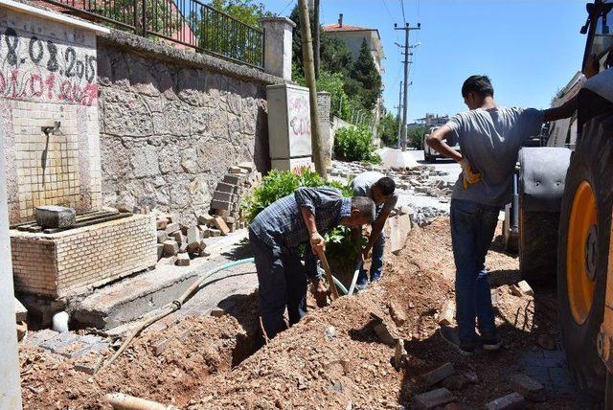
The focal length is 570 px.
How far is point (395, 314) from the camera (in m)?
4.262
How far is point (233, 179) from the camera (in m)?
8.422
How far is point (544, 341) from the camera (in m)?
3.770
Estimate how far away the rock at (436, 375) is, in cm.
336.3
